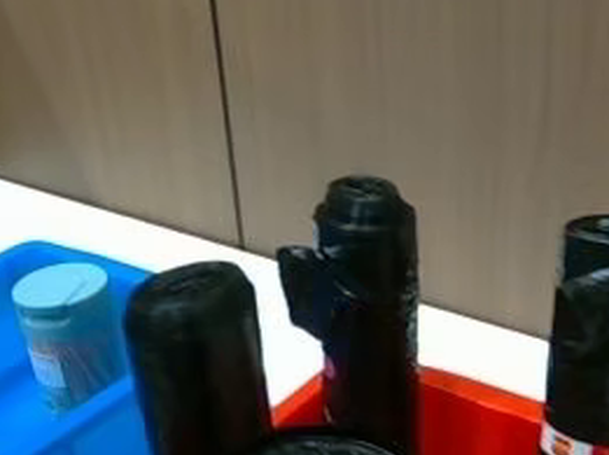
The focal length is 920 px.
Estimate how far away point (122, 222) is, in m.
0.74
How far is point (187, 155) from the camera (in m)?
0.68
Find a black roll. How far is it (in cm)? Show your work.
Pixel: (348, 283)
Edge pixels: (290, 317), (416, 317)
Size in pixels = 416 - 290 = 126 px
Actual size ≈ 4.8 cm
Depth = focal length * actual size / size in pixels = 920 * 4.8 / 126 = 35.0 cm
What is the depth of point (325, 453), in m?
0.21
